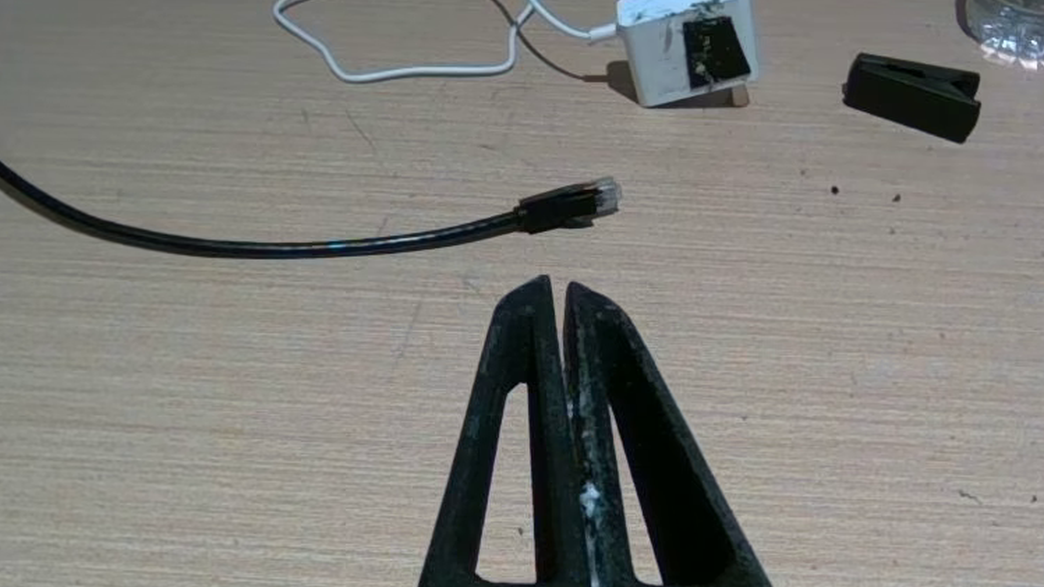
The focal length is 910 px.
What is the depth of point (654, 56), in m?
0.43
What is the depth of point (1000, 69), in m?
0.49
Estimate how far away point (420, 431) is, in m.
0.31
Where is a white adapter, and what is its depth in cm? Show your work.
Pixel: (686, 32)
Opposite edges: (627, 53), (753, 22)
Size in the image = √((753 - 627)² + (53 - 22)²) = 130 px
Physical size ≈ 5.9 cm
Distance = focal length · physical size / size in the image = 910 · 5.9 / 130 = 41.3 cm
